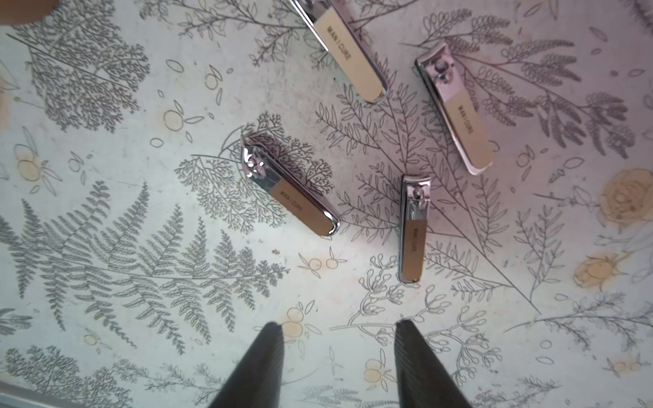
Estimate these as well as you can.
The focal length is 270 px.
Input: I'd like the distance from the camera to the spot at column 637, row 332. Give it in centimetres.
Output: Close to 15.2 cm.
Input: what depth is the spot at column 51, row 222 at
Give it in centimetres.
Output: Estimated at 15.2 cm.
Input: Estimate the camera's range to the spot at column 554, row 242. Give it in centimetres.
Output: 13.7 cm from the camera.
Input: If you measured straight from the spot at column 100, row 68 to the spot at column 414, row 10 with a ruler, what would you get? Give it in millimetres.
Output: Straight line: 140 mm.
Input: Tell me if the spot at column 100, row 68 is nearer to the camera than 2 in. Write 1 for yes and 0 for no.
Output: 0
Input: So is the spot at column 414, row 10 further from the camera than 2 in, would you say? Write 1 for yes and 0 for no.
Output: 1
